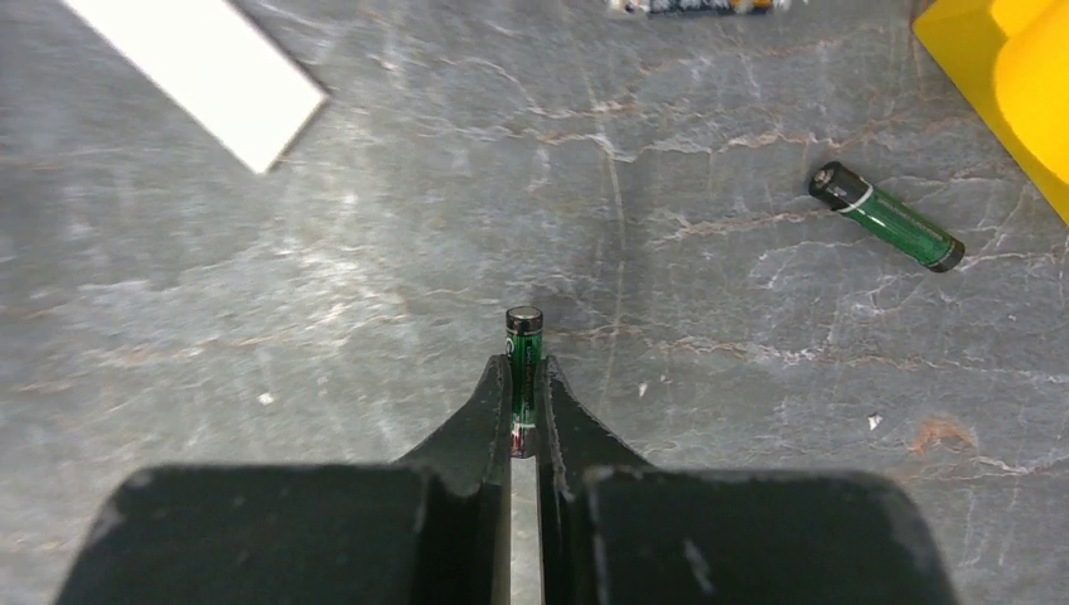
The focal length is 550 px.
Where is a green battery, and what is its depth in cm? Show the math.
Pixel: (859, 201)
Edge pixels: (815, 172), (957, 262)
Size in the image = √((957 − 815)² + (262 − 172)²) = 168 px
True size ≈ 4.4 cm
Depth = focal length × true size / size in the image = 550 × 4.4 / 168 = 14.4 cm
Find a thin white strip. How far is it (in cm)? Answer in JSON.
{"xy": [190, 40], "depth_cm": 13.6}
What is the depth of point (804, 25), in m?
0.13
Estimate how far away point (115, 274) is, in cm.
16.0
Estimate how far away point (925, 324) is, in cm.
15.6
